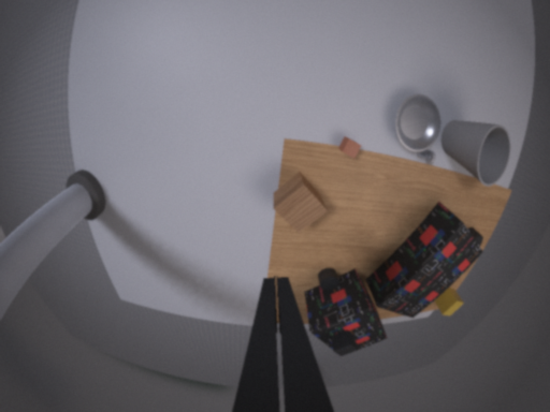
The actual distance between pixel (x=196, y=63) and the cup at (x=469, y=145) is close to fourteen inches.
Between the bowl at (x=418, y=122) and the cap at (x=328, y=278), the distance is eleven inches.
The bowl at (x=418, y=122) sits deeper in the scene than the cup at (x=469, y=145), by two inches.
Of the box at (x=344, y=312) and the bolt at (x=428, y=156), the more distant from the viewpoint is the box.
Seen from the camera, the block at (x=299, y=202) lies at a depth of ten inches.
